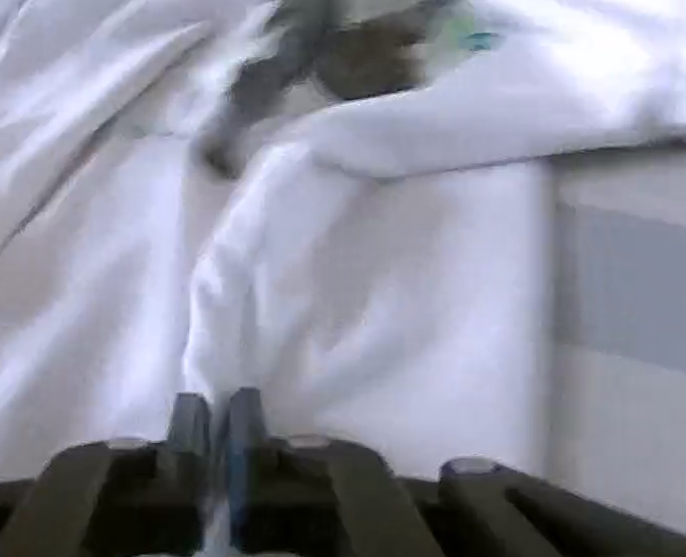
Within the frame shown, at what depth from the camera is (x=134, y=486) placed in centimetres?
9.0

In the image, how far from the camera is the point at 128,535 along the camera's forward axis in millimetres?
85

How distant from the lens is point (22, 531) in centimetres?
7.1

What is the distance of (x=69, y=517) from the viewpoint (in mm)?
75

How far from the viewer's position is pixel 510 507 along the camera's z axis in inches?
3.29

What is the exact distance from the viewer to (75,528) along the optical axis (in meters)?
0.073
